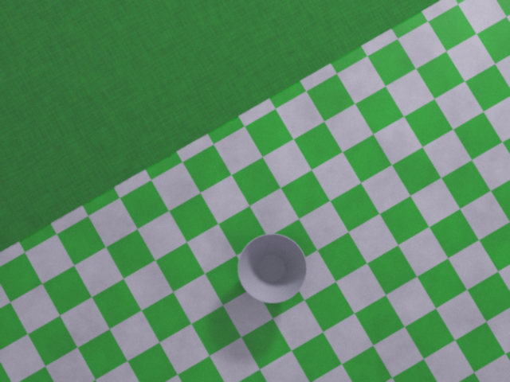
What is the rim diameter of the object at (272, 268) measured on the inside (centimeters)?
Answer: 8.5
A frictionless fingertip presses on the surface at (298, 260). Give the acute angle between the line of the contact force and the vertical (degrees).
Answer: 57
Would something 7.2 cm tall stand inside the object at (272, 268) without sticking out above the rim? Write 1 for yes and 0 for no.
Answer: 0
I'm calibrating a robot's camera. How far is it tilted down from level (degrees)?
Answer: 84
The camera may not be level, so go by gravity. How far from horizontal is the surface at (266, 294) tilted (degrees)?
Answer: 57
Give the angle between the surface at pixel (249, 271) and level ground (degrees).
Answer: 57
